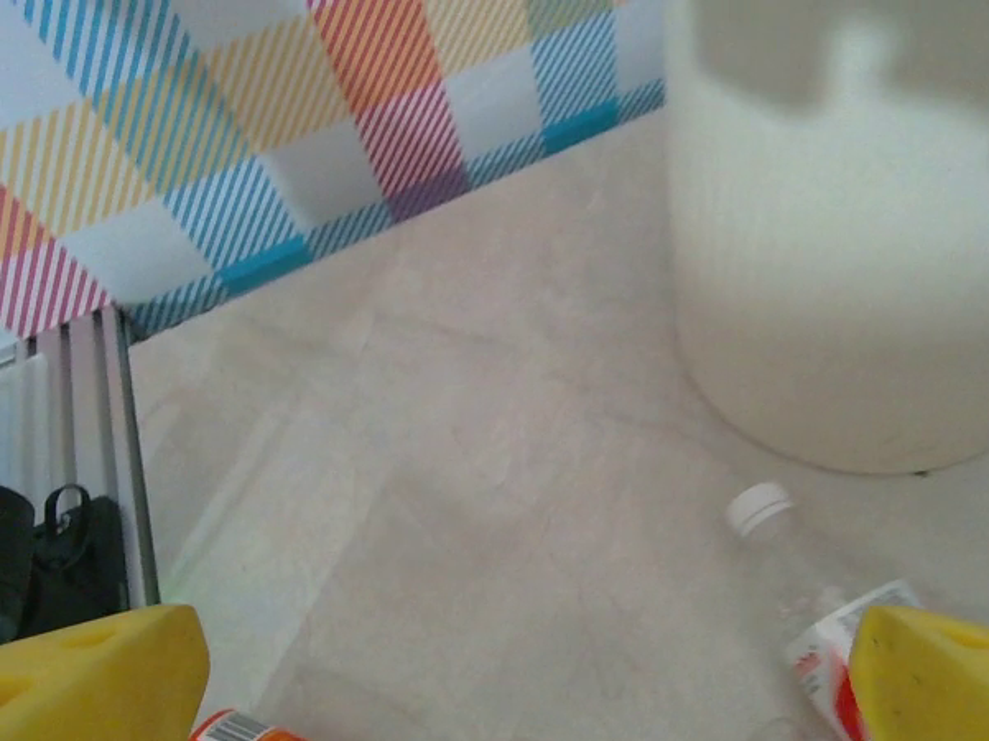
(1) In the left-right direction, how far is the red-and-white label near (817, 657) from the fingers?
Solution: right by 12.6 cm
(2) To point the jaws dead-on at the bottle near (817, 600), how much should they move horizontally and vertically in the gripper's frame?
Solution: right by 15.6 cm / down by 17.4 cm
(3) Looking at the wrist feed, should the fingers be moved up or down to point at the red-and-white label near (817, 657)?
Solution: down
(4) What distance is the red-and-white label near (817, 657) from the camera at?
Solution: 27.7 cm
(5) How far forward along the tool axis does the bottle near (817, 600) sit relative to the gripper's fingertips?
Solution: 19.1 cm
